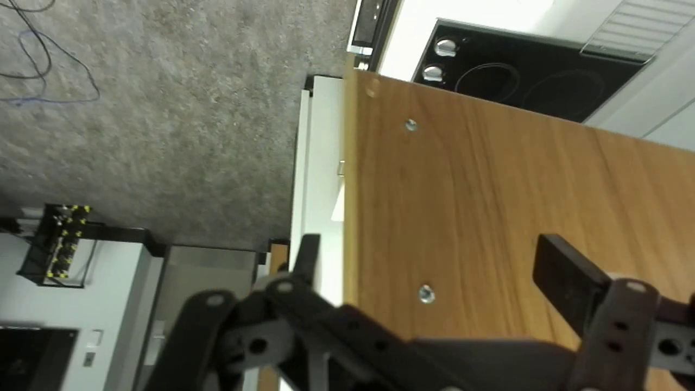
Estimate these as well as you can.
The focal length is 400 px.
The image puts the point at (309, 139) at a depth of 2.13 m.
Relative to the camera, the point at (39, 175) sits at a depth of 3.66 m.
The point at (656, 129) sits 0.94 m from the camera.
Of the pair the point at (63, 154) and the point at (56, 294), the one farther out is the point at (56, 294).
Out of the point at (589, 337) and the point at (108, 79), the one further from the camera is the point at (108, 79).
